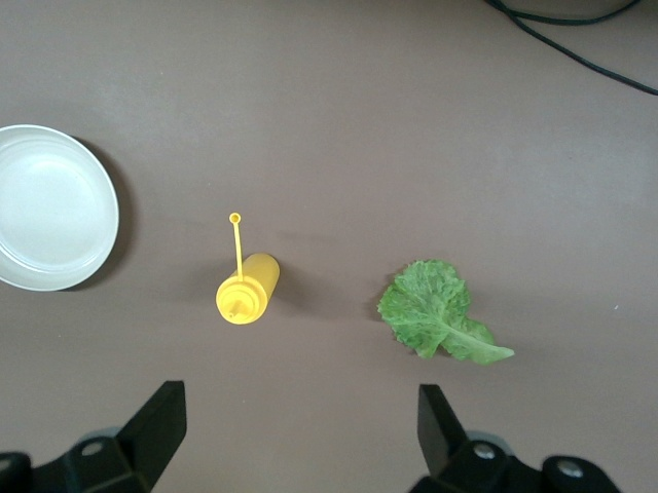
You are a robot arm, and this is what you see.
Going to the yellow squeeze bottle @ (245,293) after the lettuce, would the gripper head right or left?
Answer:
Left
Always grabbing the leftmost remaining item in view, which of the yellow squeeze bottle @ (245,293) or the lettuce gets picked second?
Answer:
The lettuce
